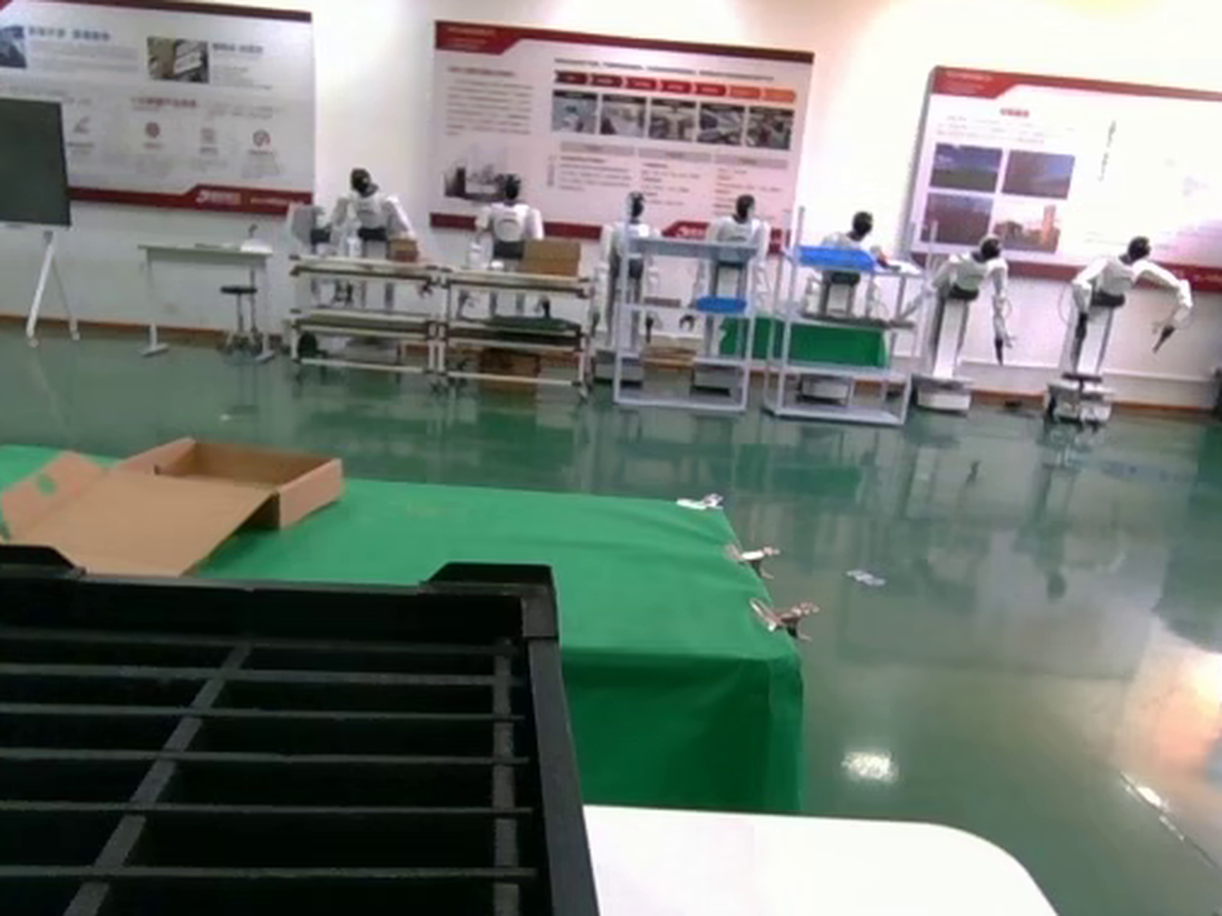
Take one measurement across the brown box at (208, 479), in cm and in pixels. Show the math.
Physical span ≈ 28.6 cm
Edge pixels: (116, 468), (339, 497)
Span in the image = √((339 - 116)² + (497 - 468)²) = 225 px
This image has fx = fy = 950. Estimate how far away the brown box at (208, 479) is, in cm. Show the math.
Distance = focal length · physical span / span in the image = 950 · 28.6 / 225 = 120.8 cm
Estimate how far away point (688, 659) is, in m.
0.916
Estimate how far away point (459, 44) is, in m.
6.409
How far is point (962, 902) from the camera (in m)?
0.513
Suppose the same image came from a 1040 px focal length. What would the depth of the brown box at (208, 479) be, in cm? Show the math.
Distance = focal length · physical span / span in the image = 1040 · 28.6 / 225 = 132.2 cm
